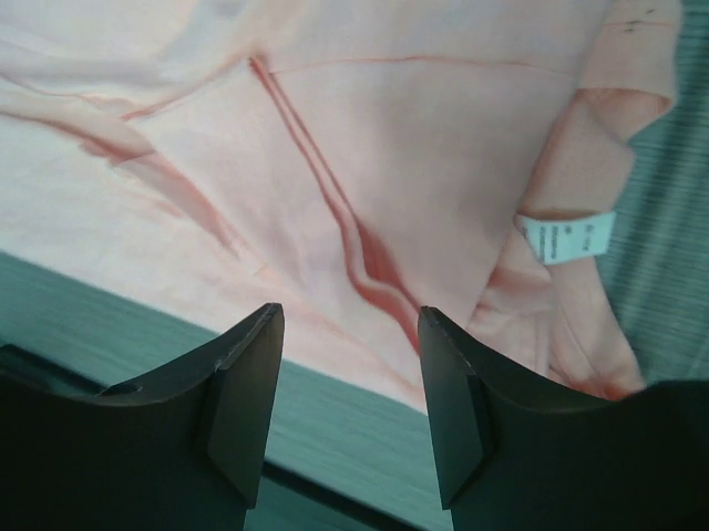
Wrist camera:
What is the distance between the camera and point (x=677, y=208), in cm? 15.8cm.
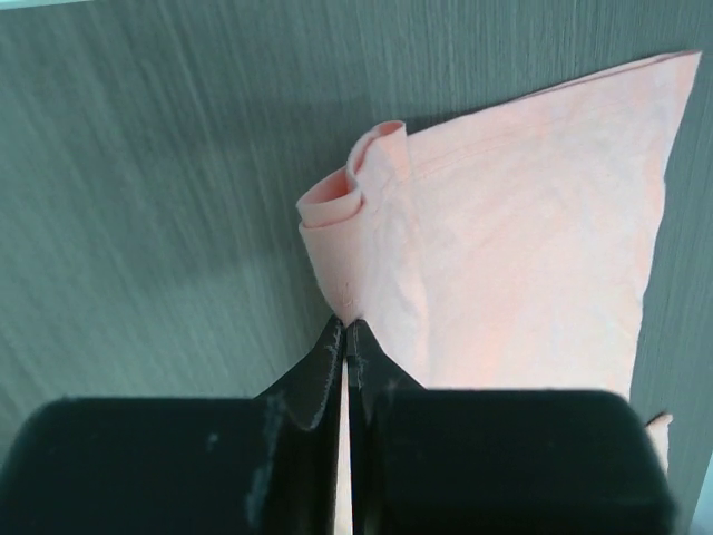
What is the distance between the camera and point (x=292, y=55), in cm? 19.7cm.
